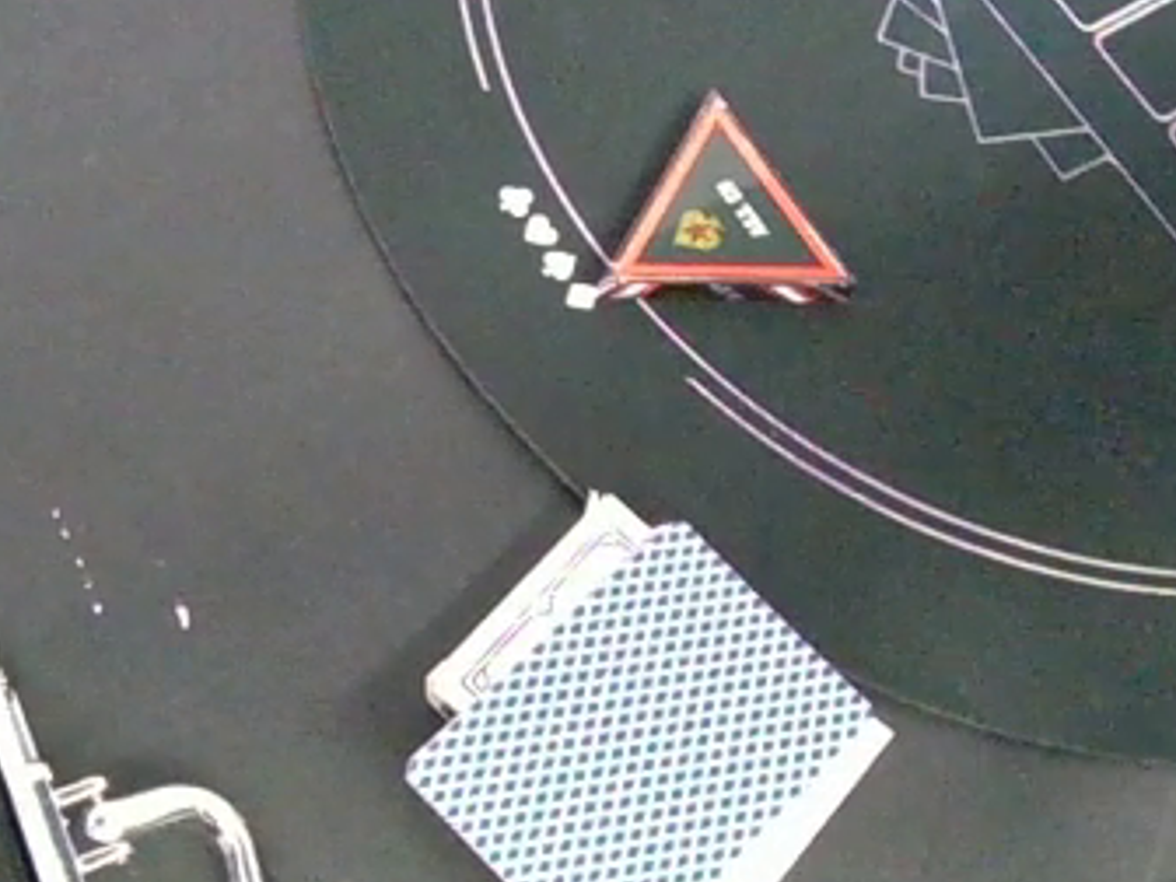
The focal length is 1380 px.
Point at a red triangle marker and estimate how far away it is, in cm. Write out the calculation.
Position in the image: (726, 229)
Opposite edges: (657, 191), (839, 295)
Size in the image = sqrt((839 - 657)^2 + (295 - 191)^2) = 210 px
True size: about 5.6 cm
Distance = focal length * true size / size in the image = 1380 * 5.6 / 210 = 36.8 cm
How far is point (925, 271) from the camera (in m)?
0.377
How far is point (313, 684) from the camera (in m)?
0.332
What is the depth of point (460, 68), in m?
0.383
